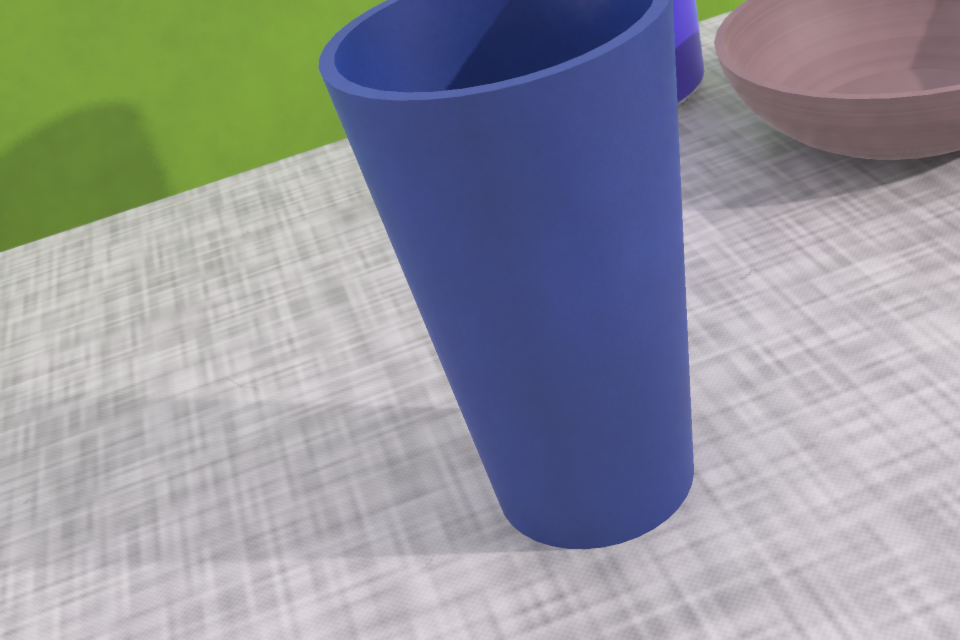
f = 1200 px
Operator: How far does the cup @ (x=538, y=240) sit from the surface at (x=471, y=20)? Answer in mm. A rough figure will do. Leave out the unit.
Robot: 63
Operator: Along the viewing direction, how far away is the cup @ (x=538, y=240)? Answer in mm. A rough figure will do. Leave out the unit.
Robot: 211
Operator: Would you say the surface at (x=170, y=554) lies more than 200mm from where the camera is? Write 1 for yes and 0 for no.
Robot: 1
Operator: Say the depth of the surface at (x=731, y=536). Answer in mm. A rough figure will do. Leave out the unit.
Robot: 256
